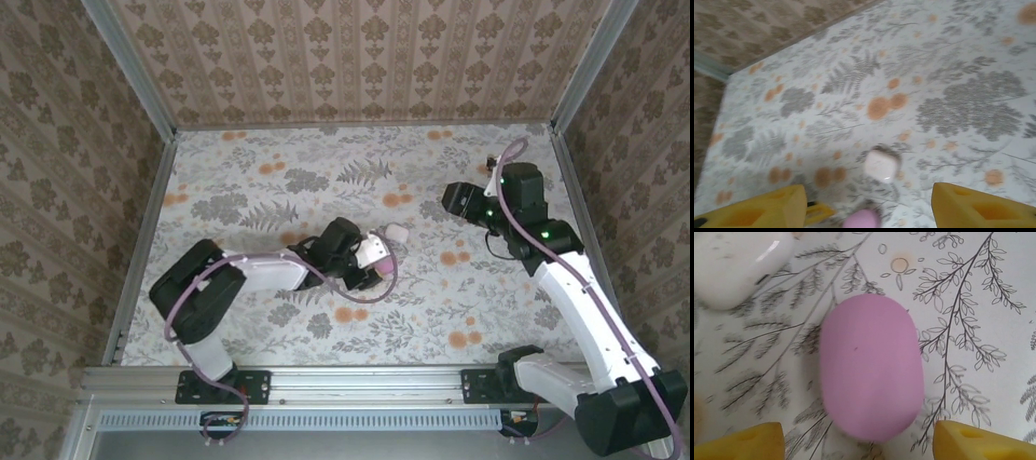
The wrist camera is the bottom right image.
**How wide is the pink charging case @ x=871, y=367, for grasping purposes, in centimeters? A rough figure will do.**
4 centimeters, roughly.

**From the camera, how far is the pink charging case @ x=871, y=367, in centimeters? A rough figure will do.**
10 centimeters, roughly.

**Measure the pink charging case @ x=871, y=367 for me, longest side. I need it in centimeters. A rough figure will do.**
It comes to about 6 centimeters.

